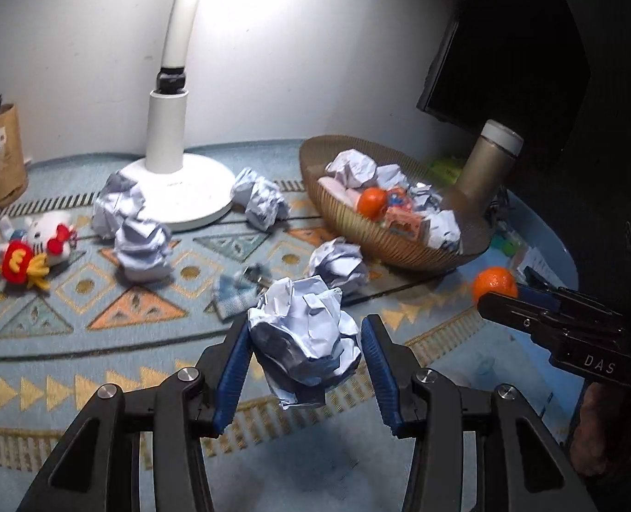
**i need the depth for the crumpled white paper ball near x=309, y=355
(in cm)**
approx. 9.5 cm

**Given the patterned mat near x=79, y=332 and the white desk lamp near x=171, y=161, return the one closer to the camera.**
the patterned mat

**How much distance separates the camera from pixel x=160, y=166, in cm?**
approx. 29.2 cm

**which one is more distant pixel x=488, y=75 or pixel x=420, y=230**
pixel x=488, y=75

**ok so pixel x=162, y=369 and the tan flask near x=489, y=161, which one is further away from the camera in this shot**
the tan flask near x=489, y=161

**What's the distance from my viewpoint to pixel x=130, y=93, in cm?**
approx. 26.9 cm

**Please report the distance between the lens and the woven brown basket near x=383, y=240. (in cm)**
approx. 24.7 cm

